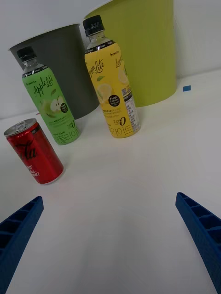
the can seen at (x=34, y=152) grasp width (cm)	5.1
the can seen at (x=34, y=152) longest dimension (cm)	11.1
